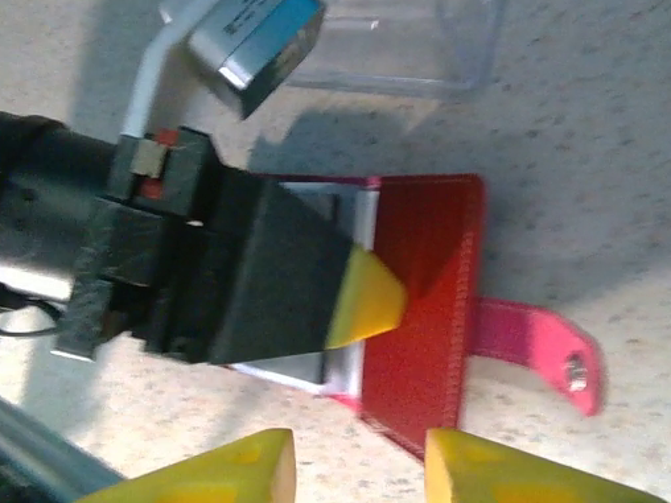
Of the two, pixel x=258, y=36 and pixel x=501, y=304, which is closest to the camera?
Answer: pixel x=258, y=36
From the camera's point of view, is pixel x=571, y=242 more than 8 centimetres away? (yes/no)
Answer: yes
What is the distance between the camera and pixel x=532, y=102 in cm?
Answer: 19.2 centimetres
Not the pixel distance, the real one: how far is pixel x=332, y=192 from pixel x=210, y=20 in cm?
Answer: 9.4 centimetres
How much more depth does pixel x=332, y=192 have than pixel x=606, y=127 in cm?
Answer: 5.6 centimetres
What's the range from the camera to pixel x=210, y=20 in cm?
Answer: 15.7 centimetres
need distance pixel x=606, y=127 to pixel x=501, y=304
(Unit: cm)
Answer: 7.3 centimetres
